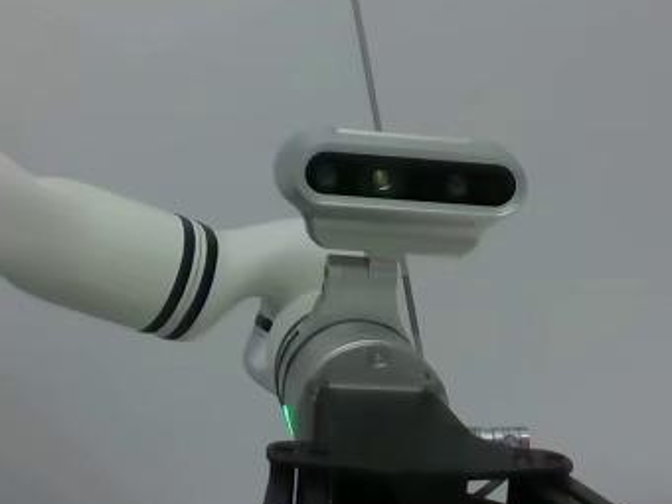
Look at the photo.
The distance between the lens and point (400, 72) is 32.1 in.
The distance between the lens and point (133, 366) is 32.3 in.
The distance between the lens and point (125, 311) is 19.4 in.
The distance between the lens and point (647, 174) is 32.8 in.
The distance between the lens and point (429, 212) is 17.1 in.
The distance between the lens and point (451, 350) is 33.0 in.
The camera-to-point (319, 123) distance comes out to 32.2 in.
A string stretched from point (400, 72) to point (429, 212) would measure 15.7 in.
